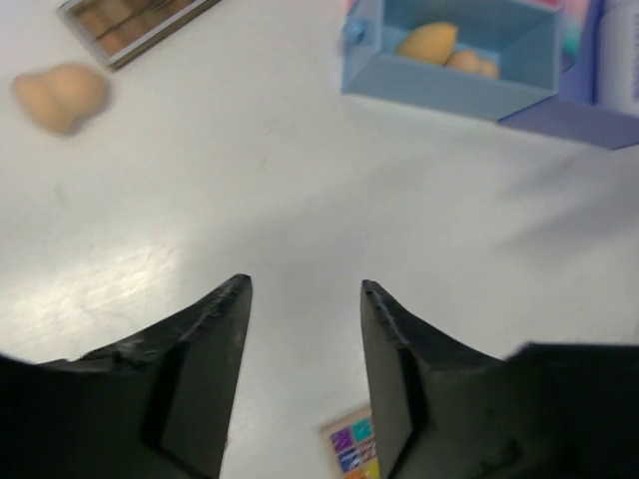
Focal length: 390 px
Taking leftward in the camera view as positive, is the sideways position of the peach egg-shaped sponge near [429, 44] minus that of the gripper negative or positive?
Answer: negative
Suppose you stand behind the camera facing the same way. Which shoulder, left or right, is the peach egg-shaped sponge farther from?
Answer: left
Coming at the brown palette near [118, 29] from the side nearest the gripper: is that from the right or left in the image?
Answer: right
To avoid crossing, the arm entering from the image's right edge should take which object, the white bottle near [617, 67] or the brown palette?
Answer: the white bottle
